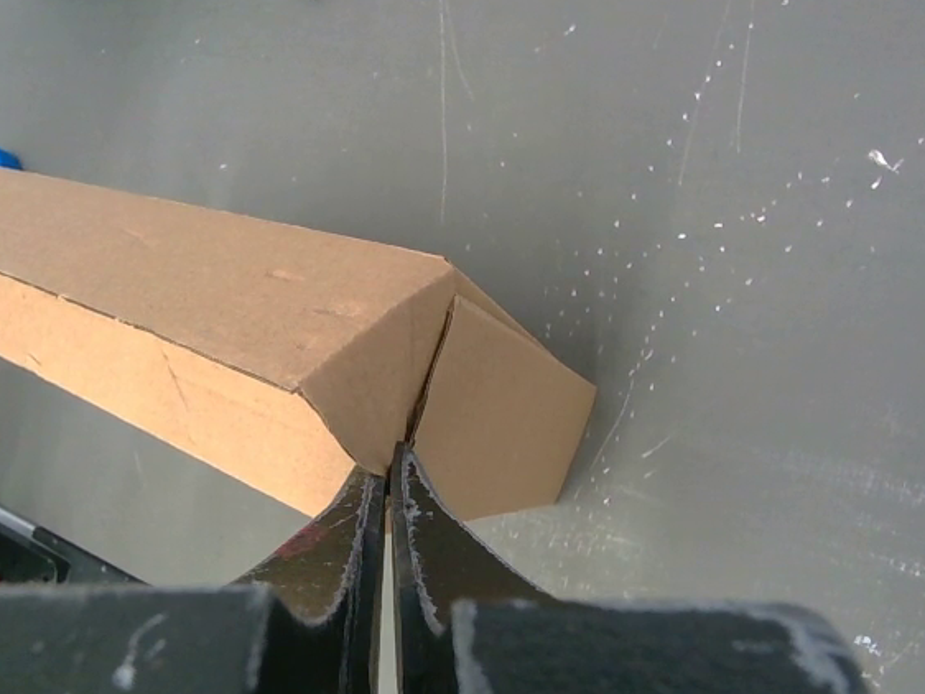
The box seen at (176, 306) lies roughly 6.5 cm from the fingertips.
